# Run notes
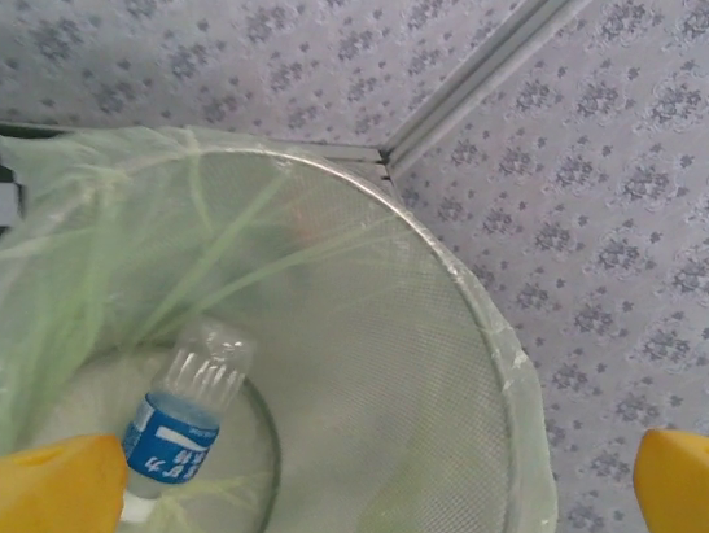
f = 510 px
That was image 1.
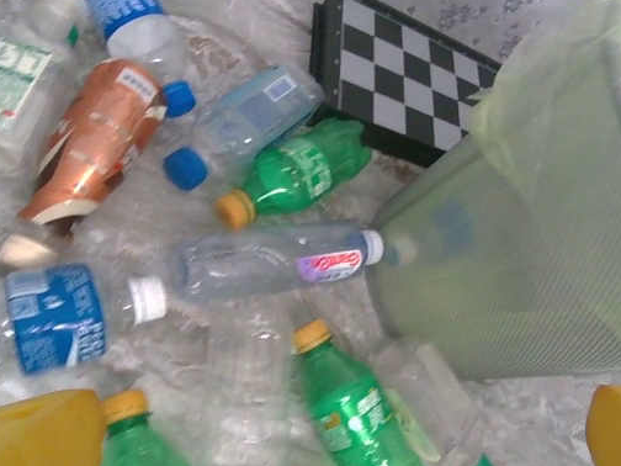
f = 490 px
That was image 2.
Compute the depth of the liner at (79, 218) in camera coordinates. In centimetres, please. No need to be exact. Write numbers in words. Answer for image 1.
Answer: twenty-one centimetres
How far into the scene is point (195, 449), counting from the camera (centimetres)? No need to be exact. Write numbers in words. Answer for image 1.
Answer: thirty-eight centimetres
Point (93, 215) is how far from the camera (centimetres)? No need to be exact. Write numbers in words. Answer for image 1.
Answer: twenty-two centimetres
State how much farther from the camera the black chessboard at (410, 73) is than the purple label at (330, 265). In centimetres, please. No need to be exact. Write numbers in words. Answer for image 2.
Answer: fifteen centimetres
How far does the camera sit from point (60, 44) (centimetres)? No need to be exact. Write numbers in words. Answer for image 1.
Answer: forty-five centimetres
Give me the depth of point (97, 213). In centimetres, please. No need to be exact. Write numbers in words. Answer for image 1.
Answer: twenty-two centimetres
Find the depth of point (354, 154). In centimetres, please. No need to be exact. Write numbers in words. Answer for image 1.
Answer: seventy-eight centimetres
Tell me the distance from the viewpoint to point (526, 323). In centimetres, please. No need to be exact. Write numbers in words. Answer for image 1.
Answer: sixty-nine centimetres
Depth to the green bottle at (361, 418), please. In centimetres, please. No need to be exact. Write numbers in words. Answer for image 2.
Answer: thirty-five centimetres
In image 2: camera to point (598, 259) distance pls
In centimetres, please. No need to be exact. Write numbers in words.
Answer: twenty-seven centimetres
